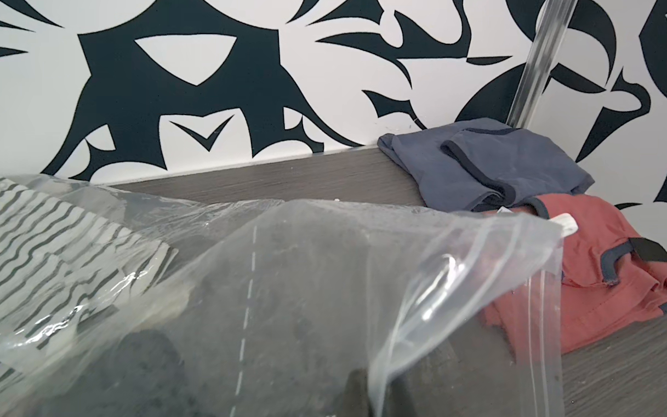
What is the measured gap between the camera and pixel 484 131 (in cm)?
65.4

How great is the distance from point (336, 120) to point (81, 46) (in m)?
0.35

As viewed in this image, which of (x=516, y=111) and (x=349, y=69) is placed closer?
(x=349, y=69)

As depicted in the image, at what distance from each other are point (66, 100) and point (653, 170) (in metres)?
0.85

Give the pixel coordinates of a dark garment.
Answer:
[152,381]

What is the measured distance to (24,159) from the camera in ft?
1.67

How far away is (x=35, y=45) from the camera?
0.44 meters

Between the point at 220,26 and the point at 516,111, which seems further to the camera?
the point at 516,111

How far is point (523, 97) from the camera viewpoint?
2.398 feet

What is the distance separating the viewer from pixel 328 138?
0.63m

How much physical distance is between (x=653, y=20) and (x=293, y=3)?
54.2 centimetres

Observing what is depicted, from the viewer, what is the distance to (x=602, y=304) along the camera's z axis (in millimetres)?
399

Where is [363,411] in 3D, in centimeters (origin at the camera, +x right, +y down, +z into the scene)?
(0.7, 4.0, 8.0)

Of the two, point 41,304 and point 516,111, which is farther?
point 516,111

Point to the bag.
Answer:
(317,267)

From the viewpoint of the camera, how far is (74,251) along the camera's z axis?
437mm

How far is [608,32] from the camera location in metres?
0.57

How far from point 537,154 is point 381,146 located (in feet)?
0.87

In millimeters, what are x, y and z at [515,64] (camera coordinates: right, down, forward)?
(365, -270, 687)
